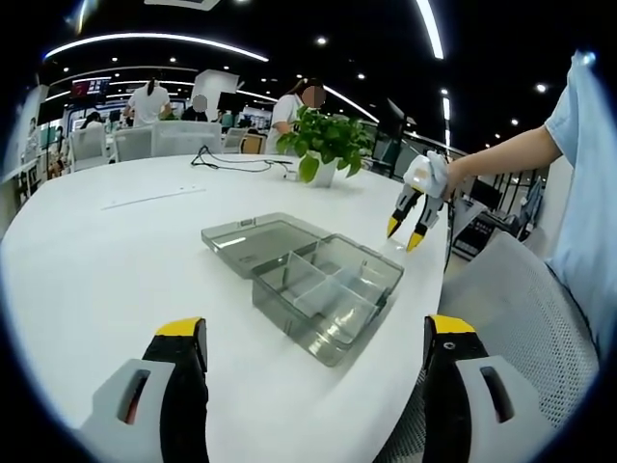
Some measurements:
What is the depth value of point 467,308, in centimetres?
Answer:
24 centimetres
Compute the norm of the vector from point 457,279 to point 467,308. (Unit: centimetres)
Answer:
8 centimetres
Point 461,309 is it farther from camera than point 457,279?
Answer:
No
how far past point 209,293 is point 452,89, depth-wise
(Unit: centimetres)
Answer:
255 centimetres
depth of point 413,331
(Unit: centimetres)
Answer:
21 centimetres
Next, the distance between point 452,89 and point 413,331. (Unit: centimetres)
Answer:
491 centimetres
